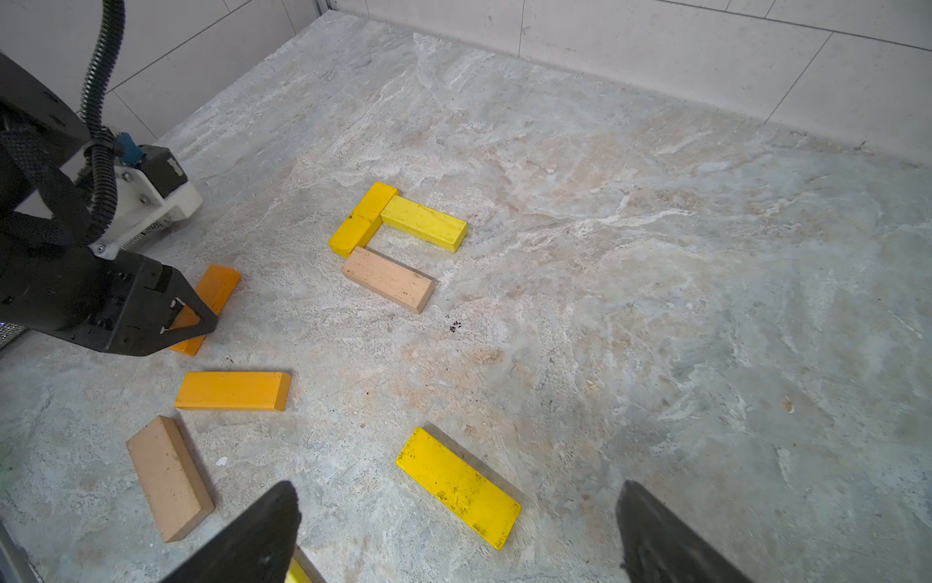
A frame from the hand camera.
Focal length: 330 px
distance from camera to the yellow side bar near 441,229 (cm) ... 33.6
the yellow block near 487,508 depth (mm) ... 227
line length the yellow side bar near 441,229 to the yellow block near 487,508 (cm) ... 23.4
